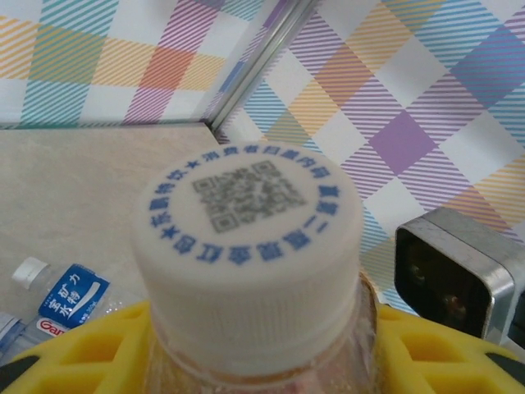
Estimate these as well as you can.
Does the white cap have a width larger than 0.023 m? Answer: yep
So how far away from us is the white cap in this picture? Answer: I'd say 0.056 m.
